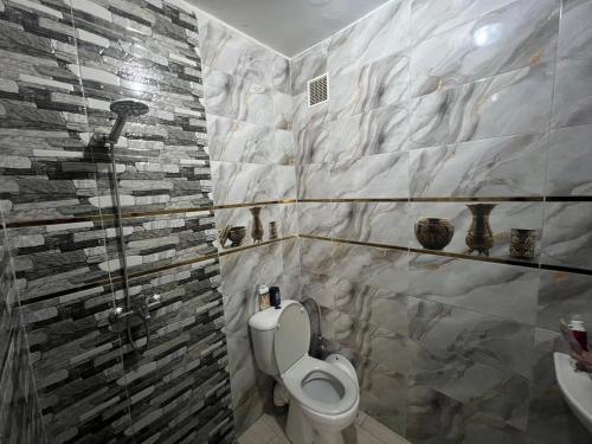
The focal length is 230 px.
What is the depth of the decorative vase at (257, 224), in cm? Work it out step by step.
Endpoints: (255, 206), (257, 242)
Real span ≈ 23.9 cm
Apparent span = √((257 - 255)² + (242 - 206)²) = 36 px
Depth = focal length · real span / apparent span = 230 · 23.9 / 36 = 152.7 cm
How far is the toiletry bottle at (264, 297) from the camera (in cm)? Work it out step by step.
Endpoints: (263, 284), (264, 309)
Real span ≈ 16.3 cm
Apparent span = √((264 - 263)² + (309 - 284)²) = 25 px
Depth = focal length · real span / apparent span = 230 · 16.3 / 25 = 150.0 cm
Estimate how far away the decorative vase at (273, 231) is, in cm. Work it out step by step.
Endpoints: (272, 220), (273, 240)
Real span ≈ 13.8 cm
Apparent span = √((273 - 272)² + (240 - 220)²) = 20 px
Depth = focal length · real span / apparent span = 230 · 13.8 / 20 = 158.7 cm
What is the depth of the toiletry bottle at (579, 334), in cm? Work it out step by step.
Endpoints: (571, 316), (587, 348)
Real span ≈ 12.8 cm
Apparent span = √((587 - 571)² + (348 - 316)²) = 36 px
Depth = focal length · real span / apparent span = 230 · 12.8 / 36 = 81.8 cm
